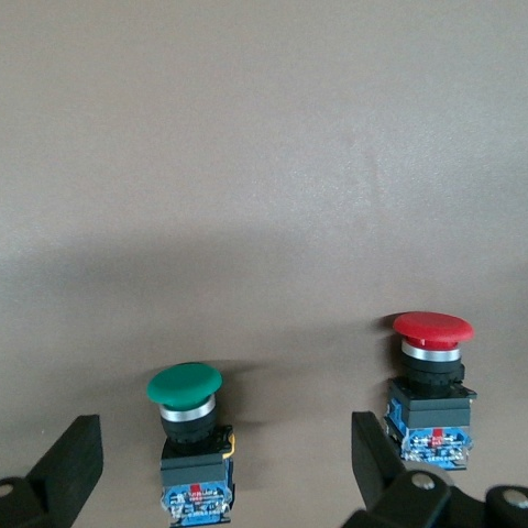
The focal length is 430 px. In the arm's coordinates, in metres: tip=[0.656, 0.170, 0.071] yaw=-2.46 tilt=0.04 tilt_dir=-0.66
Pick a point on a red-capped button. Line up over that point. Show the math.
Red-capped button: pixel (429, 330)
Where the gripper would land: (235, 361)
Offset right in the image ~ 0.098 m
Offset up in the image ~ 0.022 m
Image right, in the arm's axes = (cos(yaw), sin(yaw)) = (cos(-2.46), sin(-2.46)) = (-0.777, -0.630)
Image up, in the arm's axes = (-sin(yaw), cos(yaw)) = (0.630, -0.777)
Move = offset right * image right + offset up * image up = 0.098 * (-0.777, -0.630) + 0.022 * (0.630, -0.777) = (-0.062, -0.079) m
Goal = tip + move = (0.656, 0.170) + (-0.062, -0.079) = (0.594, 0.091) m
Distance to move = sqrt((-0.062)**2 + (-0.079)**2) = 0.100 m
Already lined up (within 0.02 m)? 0.100 >= 0.02, so no
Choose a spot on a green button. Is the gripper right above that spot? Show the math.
Green button: pixel (182, 387)
Where the gripper would land: (235, 361)
Offset right in the image ~ -0.025 m
Offset up in the image ~ -0.005 m
Image right, in the arm's axes = (cos(yaw), sin(yaw)) = (cos(-2.46), sin(-2.46)) = (-0.777, -0.630)
Image up, in the arm's axes = (-sin(yaw), cos(yaw)) = (0.630, -0.777)
Move = offset right * image right + offset up * image up = -0.025 * (-0.777, -0.630) + (-0.005) * (0.630, -0.777) = (0.016, 0.020) m
Goal = tip + move = (0.656, 0.170) + (0.016, 0.020) = (0.672, 0.190) m
Distance to move = sqrt(0.016**2 + 0.020**2) = 0.026 m
Lined up (within 0.02 m)? 0.026 >= 0.02, so no
